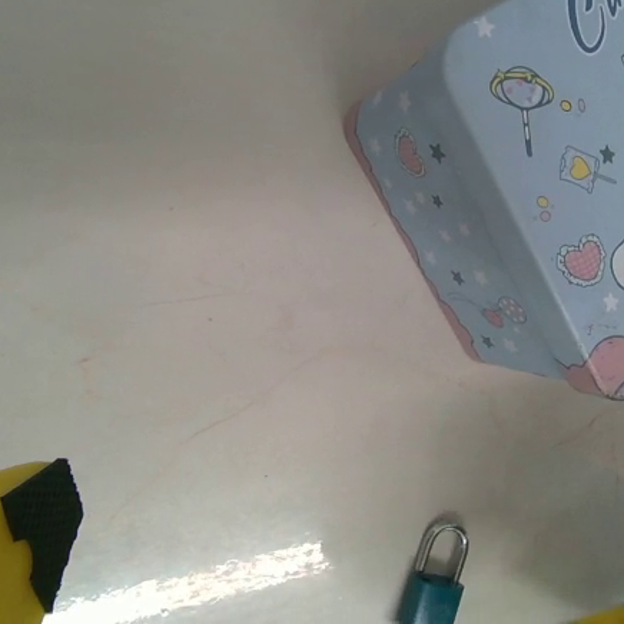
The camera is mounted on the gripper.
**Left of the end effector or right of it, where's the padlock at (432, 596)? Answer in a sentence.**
With respect to the fingers, the padlock at (432, 596) is located on the right.

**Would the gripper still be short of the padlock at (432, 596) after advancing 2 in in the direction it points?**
Yes.

